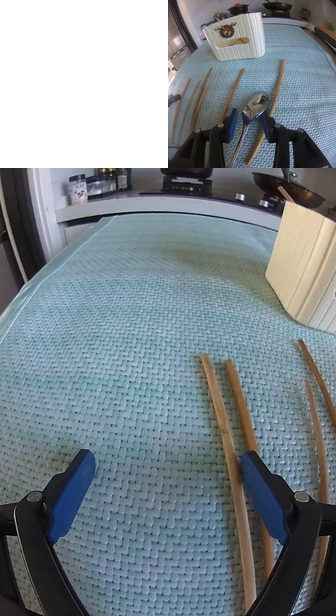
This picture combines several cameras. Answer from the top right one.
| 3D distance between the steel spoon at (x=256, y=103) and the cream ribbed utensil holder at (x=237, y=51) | 0.150 m. |
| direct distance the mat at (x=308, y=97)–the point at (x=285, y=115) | 0.061 m. |
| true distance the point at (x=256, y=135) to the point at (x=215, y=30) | 0.237 m. |
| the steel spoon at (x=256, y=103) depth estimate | 0.124 m. |
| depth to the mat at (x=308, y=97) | 0.123 m. |
